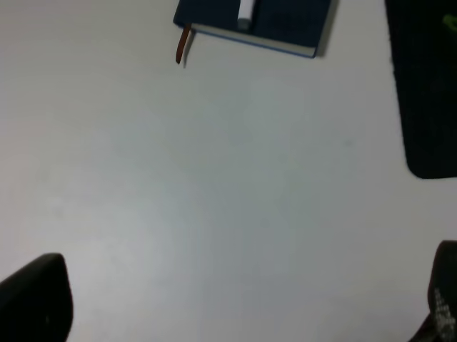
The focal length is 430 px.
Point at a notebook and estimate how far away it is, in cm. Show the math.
Location: (285, 21)
Edge pixels: (183, 31), (323, 31)
Apparent size = 323 − 183 = 140 px
Physical size ≈ 14.5 cm
Depth = focal length × physical size ÷ apparent size = 430 × 14.5 ÷ 140 = 44.5 cm
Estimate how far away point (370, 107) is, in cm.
43.4
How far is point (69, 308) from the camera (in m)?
0.122
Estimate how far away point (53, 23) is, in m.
0.493
